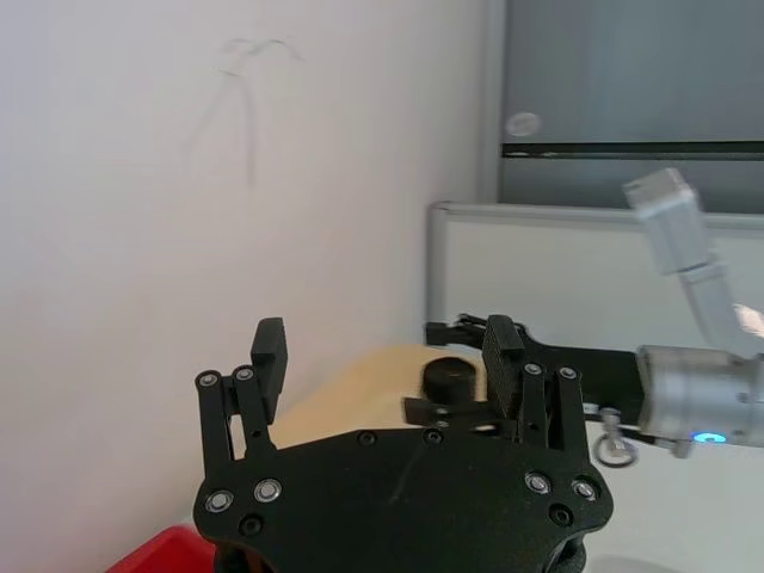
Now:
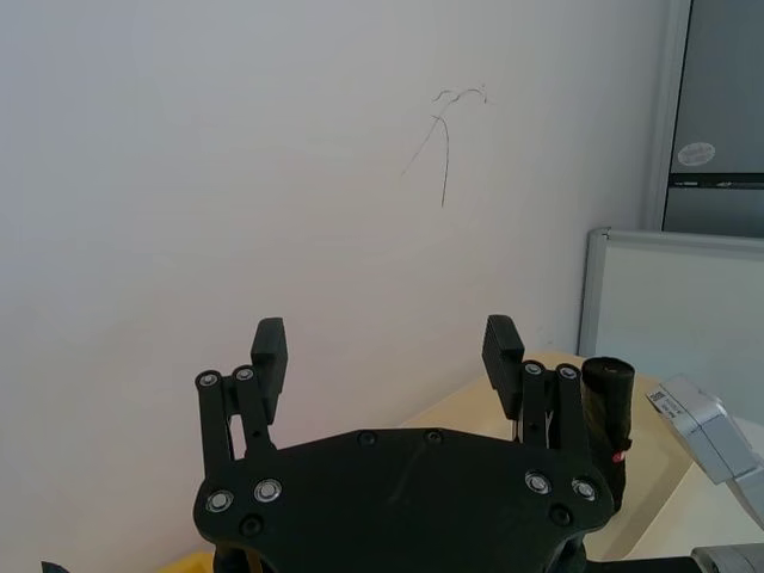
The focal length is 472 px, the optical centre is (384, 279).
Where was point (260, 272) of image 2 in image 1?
out of view
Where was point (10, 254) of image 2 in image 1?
out of view
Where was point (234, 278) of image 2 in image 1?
out of view
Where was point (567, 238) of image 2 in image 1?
[407, 215]
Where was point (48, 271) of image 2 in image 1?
out of view
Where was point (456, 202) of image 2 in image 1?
[266, 183]
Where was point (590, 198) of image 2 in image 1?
[427, 171]
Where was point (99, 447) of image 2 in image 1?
out of view
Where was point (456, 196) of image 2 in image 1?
[265, 175]
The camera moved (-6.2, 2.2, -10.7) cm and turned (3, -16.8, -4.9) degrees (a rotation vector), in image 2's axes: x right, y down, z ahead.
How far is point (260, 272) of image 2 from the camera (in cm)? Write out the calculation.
Same point in image 1: out of view, so can't triangulate
Depth by eye ≈ 42.7 cm
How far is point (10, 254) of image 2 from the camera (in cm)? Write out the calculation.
Same point in image 1: out of view, so can't triangulate
Depth by eye ≈ 29.6 cm
